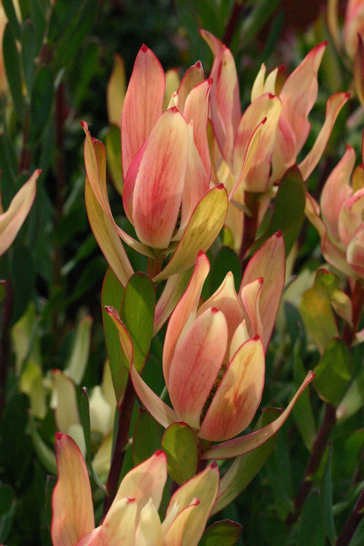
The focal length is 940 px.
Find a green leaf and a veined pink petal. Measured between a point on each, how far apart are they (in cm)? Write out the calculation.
Green leaf: pixel (112, 333), depth ≈ 39.2 cm
Veined pink petal: pixel (161, 180), depth ≈ 35.7 cm
Offset in the image plane ≈ 6.4 cm
Depth offset = 39.2 - 35.7 = 3.5 cm
Distance = √(offset in the image plane² + depth offset²) = √(6.4² + 3.5²) = 7.3 cm
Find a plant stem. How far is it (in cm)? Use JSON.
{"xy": [120, 444], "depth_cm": 40.2}
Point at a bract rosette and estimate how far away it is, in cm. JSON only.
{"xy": [158, 173], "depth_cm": 35.6}
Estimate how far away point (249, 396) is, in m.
0.349
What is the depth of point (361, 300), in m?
0.463
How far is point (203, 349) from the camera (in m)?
0.346
